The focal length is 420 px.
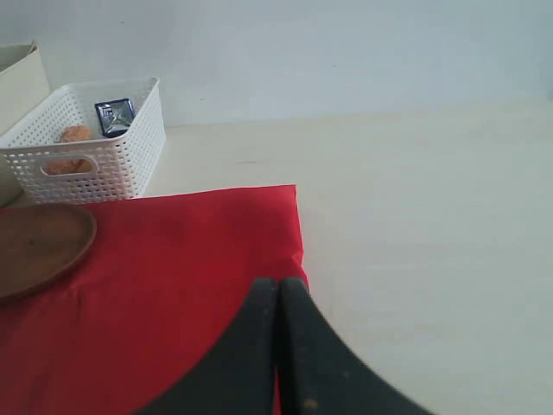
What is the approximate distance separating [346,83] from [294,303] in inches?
23.73

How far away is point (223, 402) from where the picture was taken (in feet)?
0.206

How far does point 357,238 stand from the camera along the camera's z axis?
42.2cm

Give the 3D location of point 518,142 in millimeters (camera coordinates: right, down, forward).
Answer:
(320, -63, 565)

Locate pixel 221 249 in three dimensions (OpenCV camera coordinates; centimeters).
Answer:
(-5.1, 5.7, 40.6)

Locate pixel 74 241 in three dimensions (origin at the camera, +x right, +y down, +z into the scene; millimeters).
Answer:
(-200, 52, 429)

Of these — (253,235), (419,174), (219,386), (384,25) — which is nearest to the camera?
(219,386)

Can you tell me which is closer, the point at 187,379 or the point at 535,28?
the point at 187,379

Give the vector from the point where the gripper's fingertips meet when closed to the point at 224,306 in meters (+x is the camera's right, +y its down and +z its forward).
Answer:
(-0.043, 0.062, 0.229)

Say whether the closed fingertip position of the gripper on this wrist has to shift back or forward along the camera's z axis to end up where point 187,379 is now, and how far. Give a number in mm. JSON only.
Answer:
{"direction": "back", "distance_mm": 50}

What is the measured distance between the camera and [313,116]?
0.688 m

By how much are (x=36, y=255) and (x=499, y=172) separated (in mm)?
510

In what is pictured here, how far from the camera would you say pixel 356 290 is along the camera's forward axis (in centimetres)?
36.5

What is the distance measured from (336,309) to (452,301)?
0.094m

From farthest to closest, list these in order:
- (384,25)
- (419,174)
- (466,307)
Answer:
1. (384,25)
2. (419,174)
3. (466,307)

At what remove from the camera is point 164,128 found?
688 mm

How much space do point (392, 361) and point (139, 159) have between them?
35.7cm

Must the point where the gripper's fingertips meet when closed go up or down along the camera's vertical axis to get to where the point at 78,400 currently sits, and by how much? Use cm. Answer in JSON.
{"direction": "down", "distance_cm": 10.6}

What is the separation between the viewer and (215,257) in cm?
39.7

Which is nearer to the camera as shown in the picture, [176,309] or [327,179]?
[176,309]

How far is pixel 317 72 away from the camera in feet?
2.134

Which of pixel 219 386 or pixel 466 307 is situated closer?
pixel 219 386

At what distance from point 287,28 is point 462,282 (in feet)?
1.387

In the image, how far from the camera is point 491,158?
1.750 ft

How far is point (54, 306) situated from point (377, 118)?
504 mm

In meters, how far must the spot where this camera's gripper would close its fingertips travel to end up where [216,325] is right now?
0.230

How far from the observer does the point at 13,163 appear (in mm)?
463
